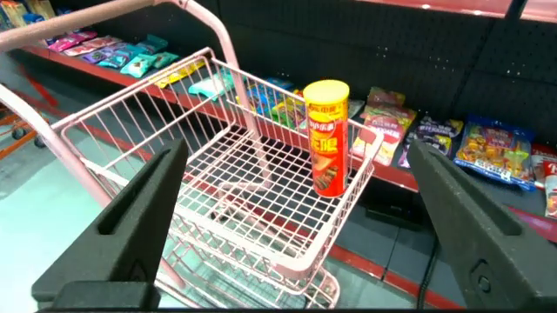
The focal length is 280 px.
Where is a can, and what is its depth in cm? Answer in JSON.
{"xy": [328, 137], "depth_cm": 45.2}
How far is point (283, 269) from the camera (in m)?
0.344
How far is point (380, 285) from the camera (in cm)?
100.3
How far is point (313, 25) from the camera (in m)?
0.911
